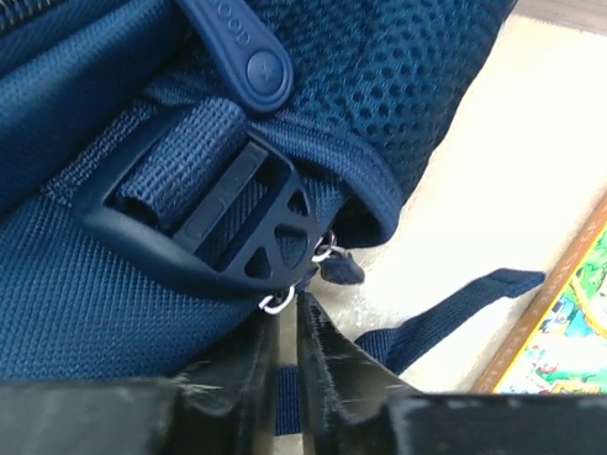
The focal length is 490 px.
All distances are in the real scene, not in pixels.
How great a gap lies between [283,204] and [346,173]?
0.013m

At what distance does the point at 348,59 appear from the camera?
9.5 centimetres

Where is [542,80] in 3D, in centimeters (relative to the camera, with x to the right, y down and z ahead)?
(9.8, -6.0, 20.3)

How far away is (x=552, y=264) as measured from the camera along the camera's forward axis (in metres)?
0.188

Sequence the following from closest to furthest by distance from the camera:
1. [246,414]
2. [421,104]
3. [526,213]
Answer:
[246,414], [421,104], [526,213]

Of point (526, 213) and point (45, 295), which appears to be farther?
point (526, 213)

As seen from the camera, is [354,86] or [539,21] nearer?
[354,86]

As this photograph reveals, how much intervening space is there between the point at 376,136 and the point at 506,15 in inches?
1.85

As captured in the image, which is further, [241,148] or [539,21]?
[539,21]

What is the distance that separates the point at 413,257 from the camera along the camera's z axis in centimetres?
19.4

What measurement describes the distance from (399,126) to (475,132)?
12.1cm

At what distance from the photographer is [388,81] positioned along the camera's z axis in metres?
0.093

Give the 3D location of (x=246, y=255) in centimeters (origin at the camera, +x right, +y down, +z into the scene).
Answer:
(-1.0, 0.5, 8.2)

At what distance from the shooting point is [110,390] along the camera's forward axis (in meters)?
0.033

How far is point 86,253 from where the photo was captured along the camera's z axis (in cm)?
7.9

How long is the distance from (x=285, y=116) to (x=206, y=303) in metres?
0.038

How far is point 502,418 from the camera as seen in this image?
0.032m

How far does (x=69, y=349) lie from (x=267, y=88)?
55 mm

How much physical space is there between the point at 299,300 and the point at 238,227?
0.062 metres

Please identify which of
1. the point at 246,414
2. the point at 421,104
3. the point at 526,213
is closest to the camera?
the point at 246,414

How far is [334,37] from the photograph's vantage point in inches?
3.88

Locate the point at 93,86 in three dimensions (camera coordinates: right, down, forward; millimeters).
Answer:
(-35, -23, 80)

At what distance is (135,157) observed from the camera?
3.08 inches
